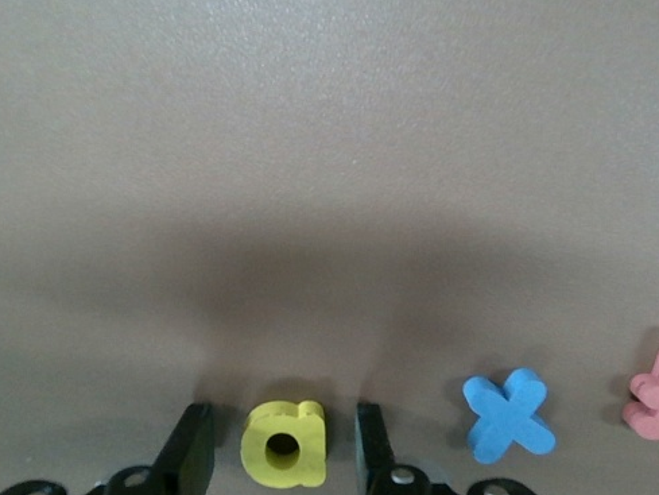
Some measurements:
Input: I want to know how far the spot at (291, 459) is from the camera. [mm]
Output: Roughly 160 mm.
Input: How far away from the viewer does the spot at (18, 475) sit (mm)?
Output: Roughly 159 mm.
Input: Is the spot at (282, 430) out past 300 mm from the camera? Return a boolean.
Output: False
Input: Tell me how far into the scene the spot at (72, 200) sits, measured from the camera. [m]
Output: Roughly 0.141 m.
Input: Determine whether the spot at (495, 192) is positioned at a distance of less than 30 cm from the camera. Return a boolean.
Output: True
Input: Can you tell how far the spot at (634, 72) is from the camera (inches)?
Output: Roughly 5.4 in.
